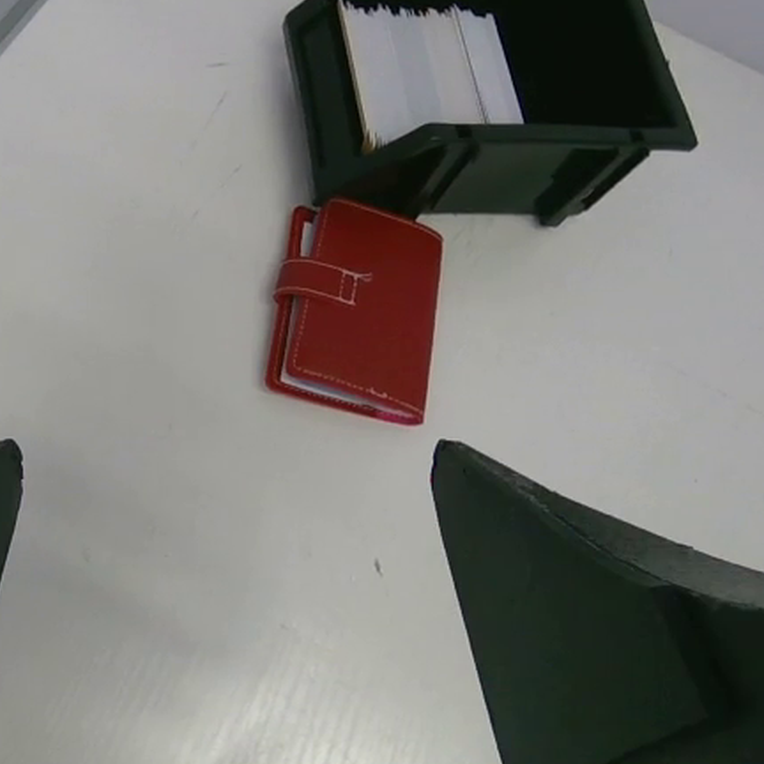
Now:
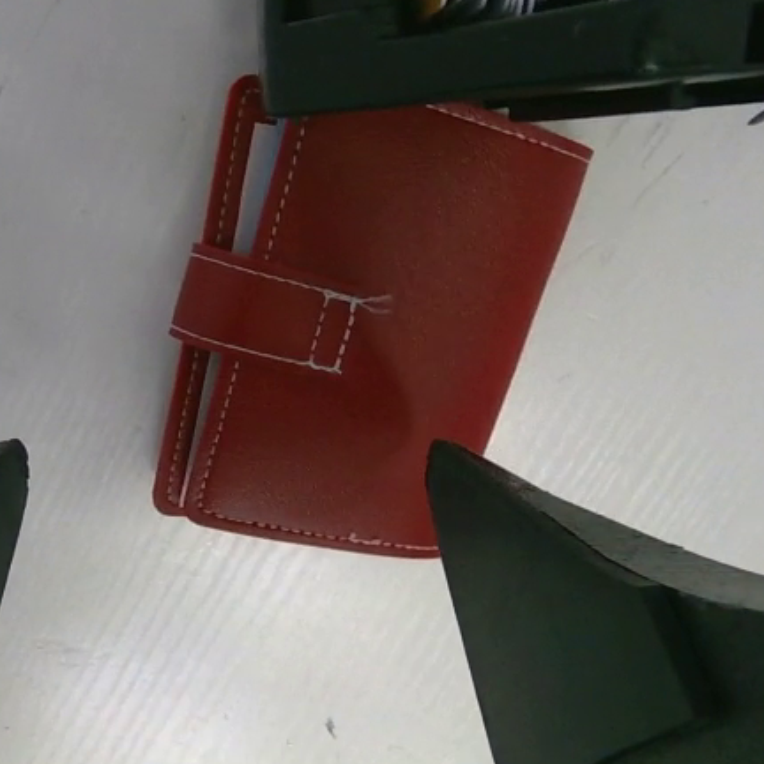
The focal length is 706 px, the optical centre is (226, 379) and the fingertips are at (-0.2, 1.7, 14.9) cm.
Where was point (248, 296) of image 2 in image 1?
[310, 270]
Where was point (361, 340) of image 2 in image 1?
[361, 292]
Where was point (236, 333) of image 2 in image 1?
[306, 285]
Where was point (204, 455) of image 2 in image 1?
[294, 343]
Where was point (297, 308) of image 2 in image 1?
[332, 276]
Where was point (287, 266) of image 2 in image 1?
[325, 260]
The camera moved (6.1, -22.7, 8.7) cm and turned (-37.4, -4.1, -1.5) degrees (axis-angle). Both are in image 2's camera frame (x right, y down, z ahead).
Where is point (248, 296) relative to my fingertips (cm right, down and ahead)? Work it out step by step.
In image 1: (310, 270)
Lens distortion: small
Corrected for the turn = (310, 270) rotated by (37.4, 4.1, 1.5) degrees = (424, -359)
Disparity in y = -359 - 296 = -655 px
Pixels from centre = -359 - 379 = -738 px
Depth = (focal length * move down - pixels from centre * move ahead) / disparity = (706 * (-22.7) - (-738) * 8.7) / (-655) = (-16026.2 - (-6420.6)) / (-655) = -9605.6 / (-655) = 14.7 cm
Right of the camera = (x - centre x) * depth / focal length = (248 - 226) * 14.7 / 706 = 0.5 cm
Down from the camera = (y - centre y) * depth / focal length = (296 - 379) * 14.7 / 706 = -1.7 cm
Offset = (right, down, depth) - fingertips = (0.5, -1.7, 14.7) - (-0.2, 1.7, 14.9) = (0.7, -3.4, -0.2) cm
Between the fingers? no
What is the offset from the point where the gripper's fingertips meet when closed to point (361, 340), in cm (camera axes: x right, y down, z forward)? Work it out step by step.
In image 1: (361, 292)
Lens distortion: small
Corrected for the turn = (361, 292) rotated by (37.4, 4.1, 1.5) degrees = (492, -316)
Disparity in y = -316 - 340 = -656 px
Pixels from centre = -316 - 379 = -695 px
Depth = (focal length * move down - pixels from centre * move ahead) / disparity = (706 * (-22.7) - (-695) * 8.7) / (-656) = (-16026.2 - (-6046.5)) / (-656) = -9979.7 / (-656) = 15.2 cm
Right of the camera = (x - centre x) * depth / focal length = (361 - 226) * 15.2 / 706 = 2.9 cm
Down from the camera = (y - centre y) * depth / focal length = (340 - 379) * 15.2 / 706 = -0.8 cm
Offset = (right, down, depth) - fingertips = (2.9, -0.8, 15.2) - (-0.2, 1.7, 14.9) = (3.1, -2.5, 0.3) cm
Between the fingers? no
